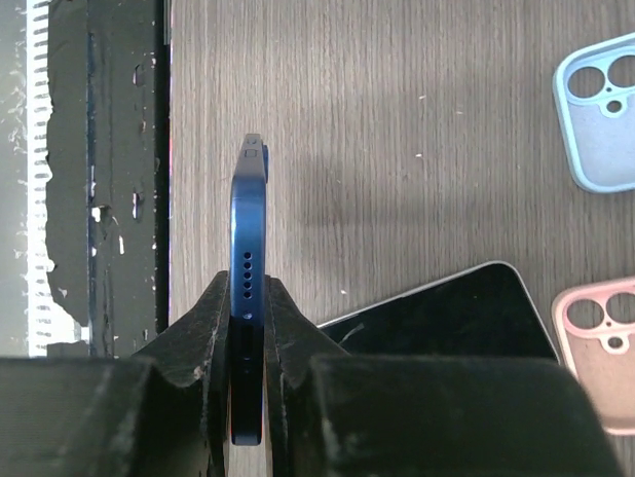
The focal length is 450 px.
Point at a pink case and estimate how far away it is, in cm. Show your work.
Position in the image: (634, 376)
Endpoints: (621, 280), (621, 434)
Apparent size = 434 - 280 = 154 px
Actual size ~ 7.8 cm
Depth = focal length * actual size / apparent size = 450 * 7.8 / 154 = 22.8 cm
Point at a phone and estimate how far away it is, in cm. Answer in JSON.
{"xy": [253, 160], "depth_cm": 11.7}
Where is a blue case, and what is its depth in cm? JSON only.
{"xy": [625, 125], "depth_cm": 22.6}
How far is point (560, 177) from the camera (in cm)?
23.9
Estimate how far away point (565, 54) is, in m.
0.237
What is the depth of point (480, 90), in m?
0.252
